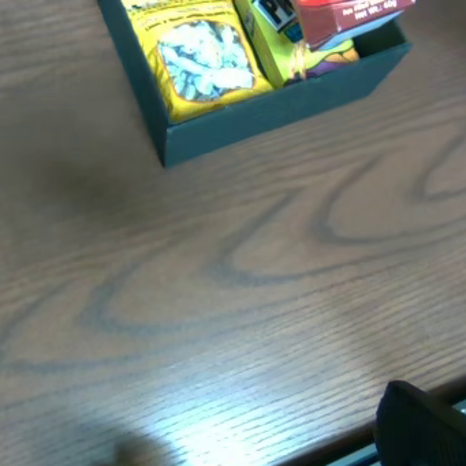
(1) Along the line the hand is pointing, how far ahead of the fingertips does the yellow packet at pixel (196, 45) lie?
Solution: 13.3 in
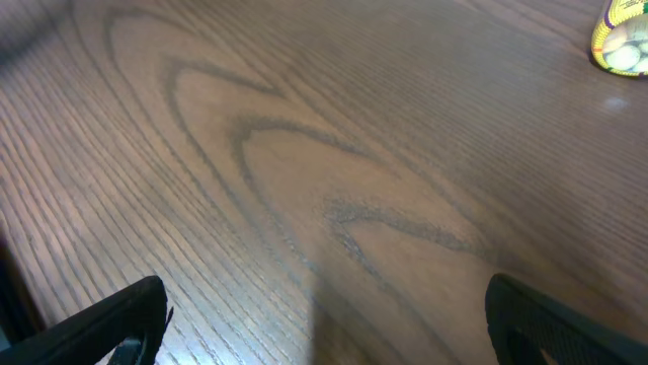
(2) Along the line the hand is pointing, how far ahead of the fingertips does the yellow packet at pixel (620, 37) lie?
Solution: 6.8 in
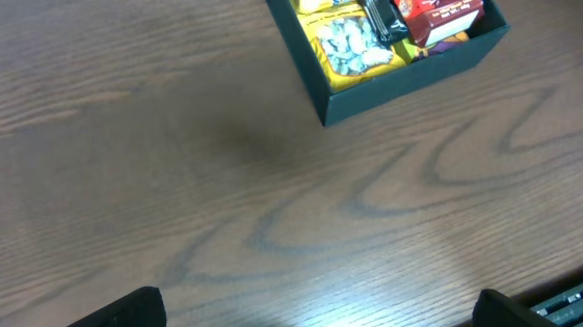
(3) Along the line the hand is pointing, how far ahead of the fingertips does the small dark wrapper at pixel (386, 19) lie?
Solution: 13.1 in
